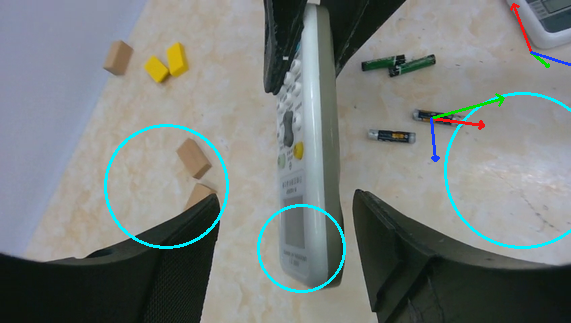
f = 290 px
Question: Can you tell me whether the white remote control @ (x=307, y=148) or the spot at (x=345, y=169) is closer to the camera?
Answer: the white remote control @ (x=307, y=148)

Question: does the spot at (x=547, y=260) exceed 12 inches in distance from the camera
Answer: no

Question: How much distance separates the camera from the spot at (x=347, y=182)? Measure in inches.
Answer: 11.1 inches

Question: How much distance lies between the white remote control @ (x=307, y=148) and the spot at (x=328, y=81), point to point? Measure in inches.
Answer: 1.2 inches

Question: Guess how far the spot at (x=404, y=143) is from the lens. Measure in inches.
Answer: 10.7 inches

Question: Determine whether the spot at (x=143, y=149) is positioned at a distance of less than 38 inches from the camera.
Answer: yes

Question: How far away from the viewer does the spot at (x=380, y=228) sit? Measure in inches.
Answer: 4.3 inches

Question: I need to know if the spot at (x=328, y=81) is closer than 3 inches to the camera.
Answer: no

